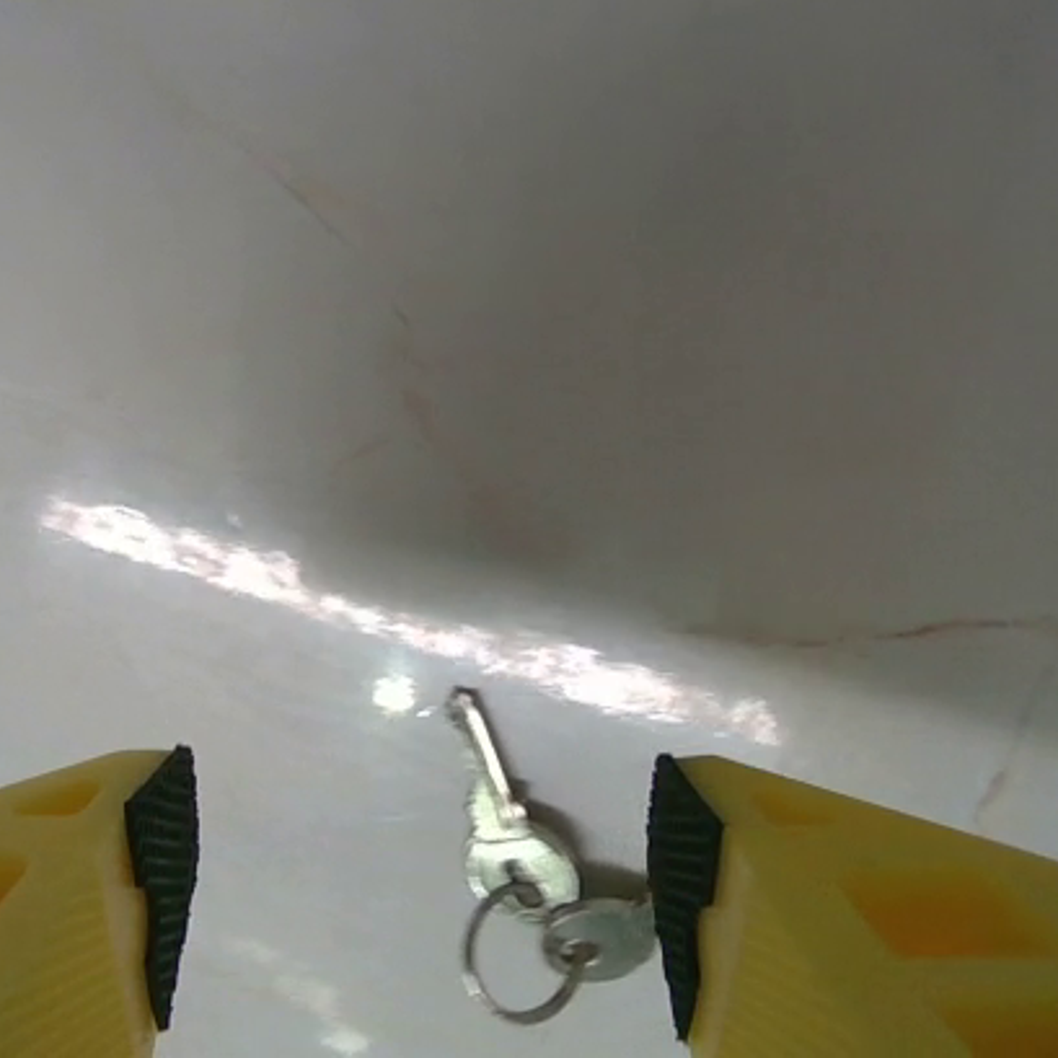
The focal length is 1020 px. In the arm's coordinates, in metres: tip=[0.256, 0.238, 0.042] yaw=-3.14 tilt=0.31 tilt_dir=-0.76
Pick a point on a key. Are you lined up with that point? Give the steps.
Key: at (611, 929)
Going straight down, the gripper lands at: (473, 667)
Error right in the picture: about 0.018 m
Error up in the picture: about -0.035 m
Picture right, in the arm's axes = (cos(yaw), sin(yaw)) = (cos(-3.14), sin(-3.14)) = (-1.000, -0.002)
Picture up, in the arm's axes = (-sin(yaw), cos(yaw)) = (0.002, -1.000)
Move = error right * picture right + error up * picture up = 0.018 * (-1.000, -0.002) + (-0.035) * (0.002, -1.000) = (-0.018, 0.035) m
Target = tip + move = (0.256, 0.238) + (-0.018, 0.035) = (0.238, 0.273) m
Distance to move = sqrt((-0.018)^2 + 0.035^2) = 0.039 m
Lined up (within 0.02 m)? 0.039 >= 0.02, so no
